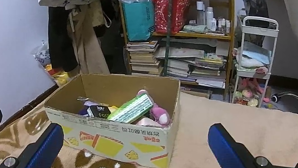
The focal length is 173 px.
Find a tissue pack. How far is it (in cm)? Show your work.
Position in the image: (132, 109)
Edge pixels: (125, 103), (136, 120)
Apparent span = √((136 - 125)² + (120 - 103)²) = 20 px
Physical span ≈ 3.2 cm
Distance = focal length · physical span / apparent span = 173 · 3.2 / 20 = 27.7 cm
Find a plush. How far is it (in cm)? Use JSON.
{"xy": [160, 114], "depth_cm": 31.5}
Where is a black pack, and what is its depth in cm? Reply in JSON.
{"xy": [99, 112], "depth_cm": 32.4}
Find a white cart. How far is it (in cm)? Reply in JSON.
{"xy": [254, 57], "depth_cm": 73.3}
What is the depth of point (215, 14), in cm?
102.1
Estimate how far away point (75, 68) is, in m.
1.163
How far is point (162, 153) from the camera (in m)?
0.247
